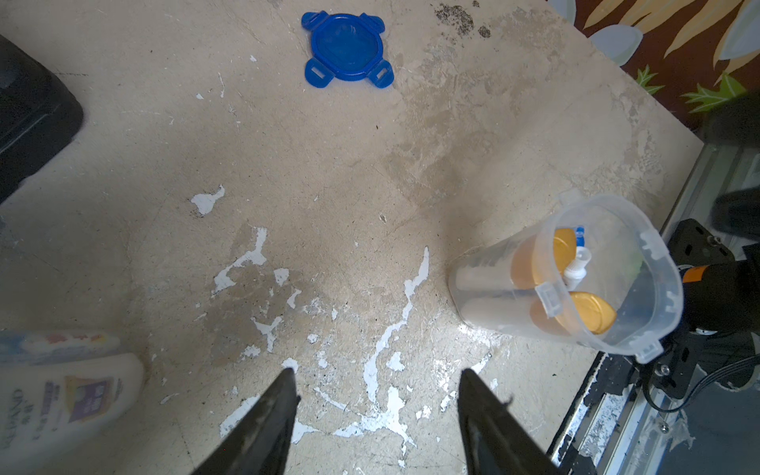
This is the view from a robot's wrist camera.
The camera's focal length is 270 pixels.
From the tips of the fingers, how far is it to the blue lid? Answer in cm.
34.8 cm, roughly.
